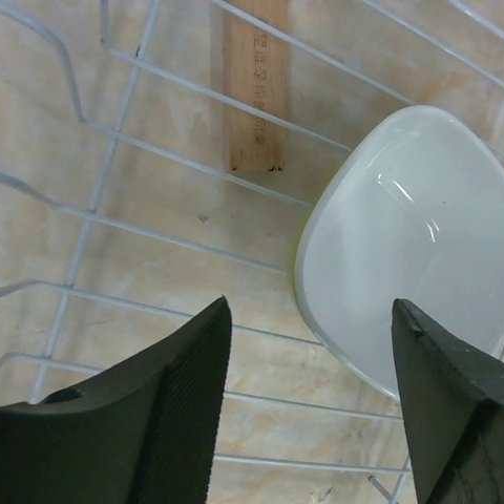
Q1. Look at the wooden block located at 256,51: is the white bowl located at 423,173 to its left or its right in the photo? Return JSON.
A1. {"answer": "right"}

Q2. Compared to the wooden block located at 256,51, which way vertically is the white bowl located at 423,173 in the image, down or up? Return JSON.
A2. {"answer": "down"}

